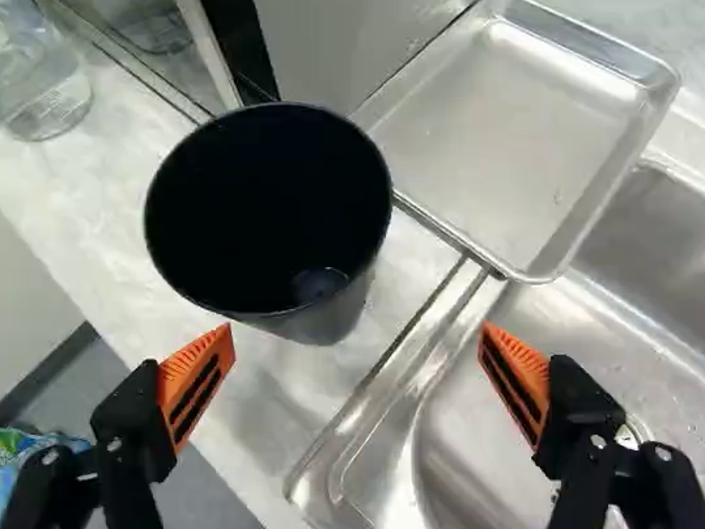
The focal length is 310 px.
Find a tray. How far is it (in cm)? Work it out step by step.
Position in the image: (512, 127)
Opposite edges: (414, 59), (615, 190)
Size in the image = √((615 - 414)² + (190 - 59)²) = 240 px
Physical size ≈ 23.5 cm
Depth = focal length × physical size / size in the image = 310 × 23.5 / 240 = 30.4 cm
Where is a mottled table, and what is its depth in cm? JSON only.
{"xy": [268, 411], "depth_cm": 24.0}
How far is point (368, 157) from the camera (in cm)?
12.6
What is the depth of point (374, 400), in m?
0.240
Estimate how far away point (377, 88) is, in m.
0.312
